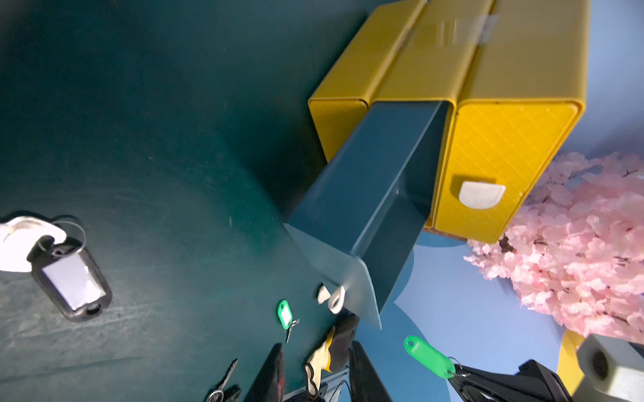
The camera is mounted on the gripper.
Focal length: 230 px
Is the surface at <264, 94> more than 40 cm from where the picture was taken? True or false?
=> false
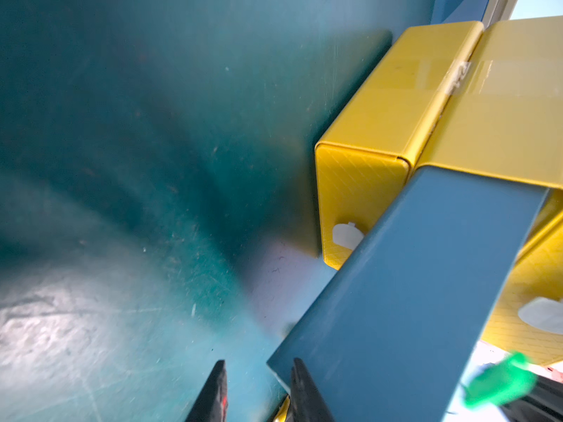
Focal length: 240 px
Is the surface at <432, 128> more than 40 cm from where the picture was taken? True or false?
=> false
